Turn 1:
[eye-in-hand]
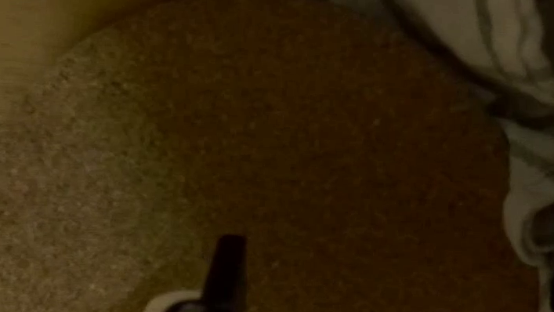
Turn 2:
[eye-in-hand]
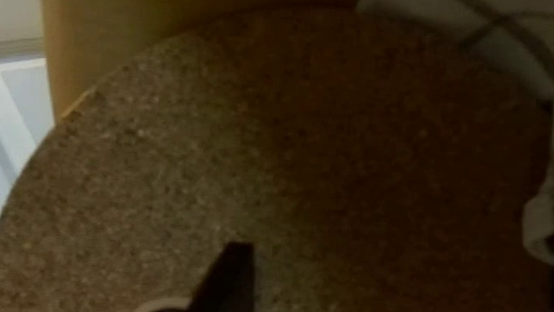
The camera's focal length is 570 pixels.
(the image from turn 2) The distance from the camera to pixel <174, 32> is 0.164 meters.
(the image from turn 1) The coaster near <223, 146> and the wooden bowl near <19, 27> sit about 0.068 meters from each other.
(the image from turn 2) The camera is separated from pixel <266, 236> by 0.156 meters.
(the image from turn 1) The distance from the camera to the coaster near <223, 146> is 0.180 meters.
